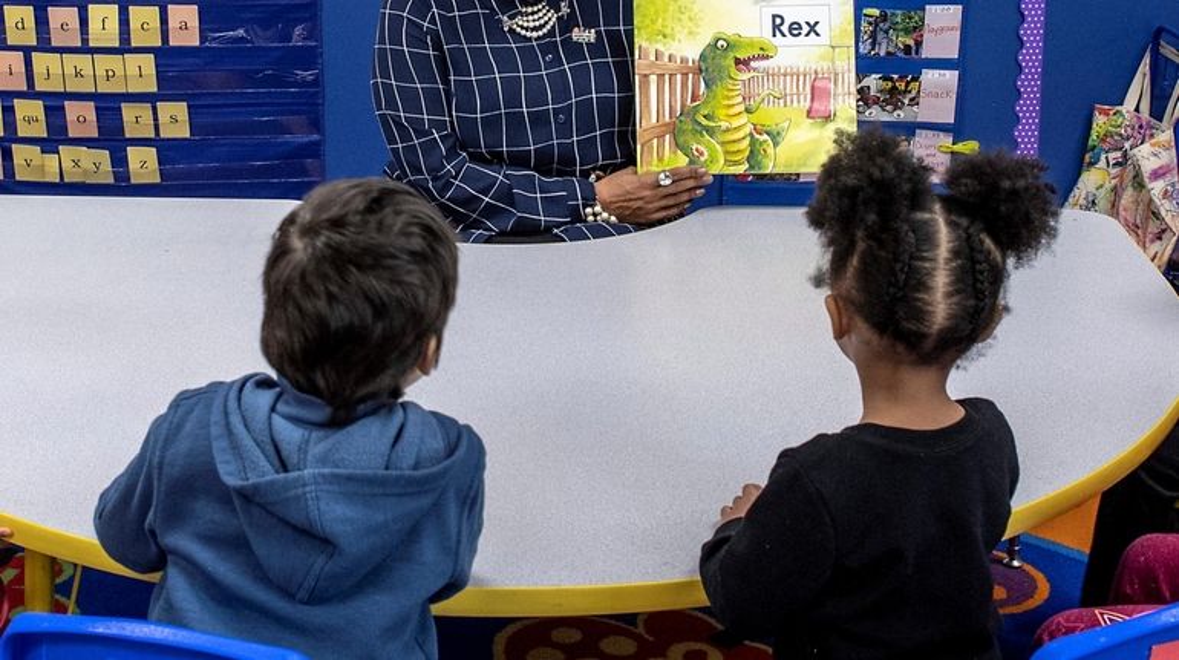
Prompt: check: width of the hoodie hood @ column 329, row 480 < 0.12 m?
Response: nope

